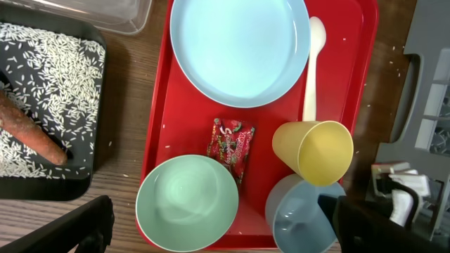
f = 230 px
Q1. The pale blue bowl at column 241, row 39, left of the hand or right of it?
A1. right

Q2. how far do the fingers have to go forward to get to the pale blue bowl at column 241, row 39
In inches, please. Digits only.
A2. 9.9

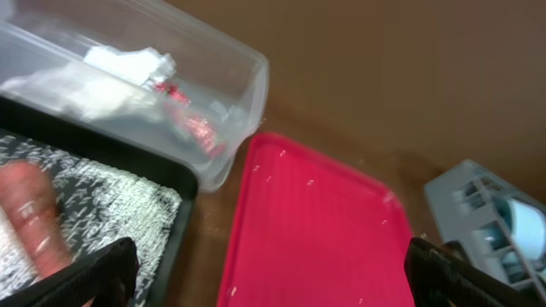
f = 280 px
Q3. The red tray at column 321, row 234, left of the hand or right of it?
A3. right

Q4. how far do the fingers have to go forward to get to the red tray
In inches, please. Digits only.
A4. 8.5

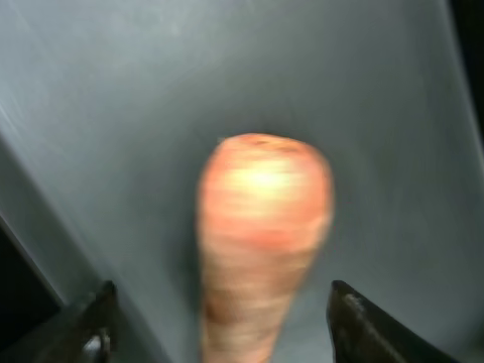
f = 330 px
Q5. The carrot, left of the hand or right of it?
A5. right

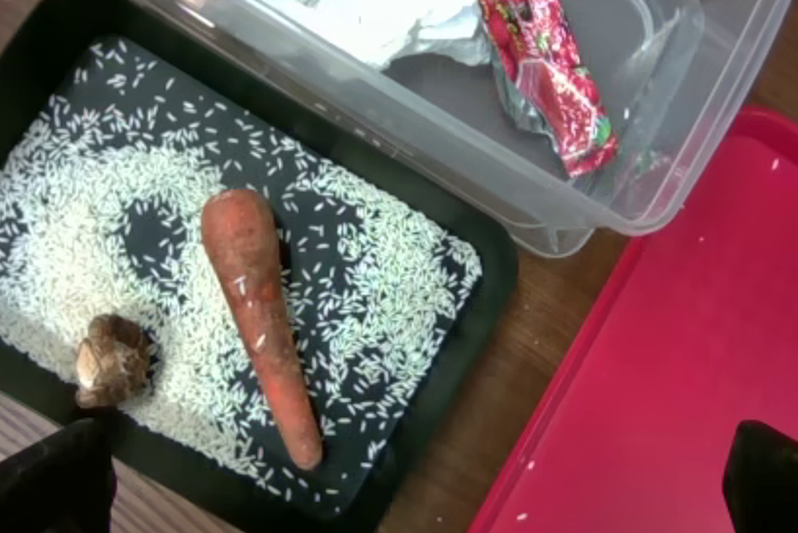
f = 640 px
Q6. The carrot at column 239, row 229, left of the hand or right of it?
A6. left

